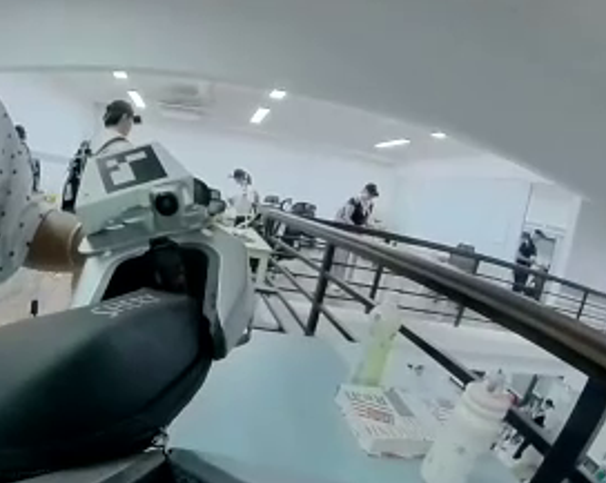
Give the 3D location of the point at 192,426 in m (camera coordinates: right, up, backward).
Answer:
(-0.159, -0.297, -0.470)

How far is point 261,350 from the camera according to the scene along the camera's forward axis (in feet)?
2.704

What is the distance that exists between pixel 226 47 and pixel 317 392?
11.389 feet

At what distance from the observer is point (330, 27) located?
3.333m

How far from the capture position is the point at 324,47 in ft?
11.270

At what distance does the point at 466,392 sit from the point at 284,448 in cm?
29.3

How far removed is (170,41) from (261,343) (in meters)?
3.362

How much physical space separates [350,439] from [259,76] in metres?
3.580

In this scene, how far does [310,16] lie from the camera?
3.236m

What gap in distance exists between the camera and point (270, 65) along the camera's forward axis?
11.179ft

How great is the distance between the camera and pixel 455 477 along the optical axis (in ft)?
1.513

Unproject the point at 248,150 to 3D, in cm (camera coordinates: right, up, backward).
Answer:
(-110.6, 200.3, -731.7)

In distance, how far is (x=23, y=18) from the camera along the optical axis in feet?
7.886

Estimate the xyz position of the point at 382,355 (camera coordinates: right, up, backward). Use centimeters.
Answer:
(17.8, -23.7, -73.6)

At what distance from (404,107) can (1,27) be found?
453.1 centimetres

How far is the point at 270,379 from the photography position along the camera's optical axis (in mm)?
693

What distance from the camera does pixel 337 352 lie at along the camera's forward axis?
92.8cm
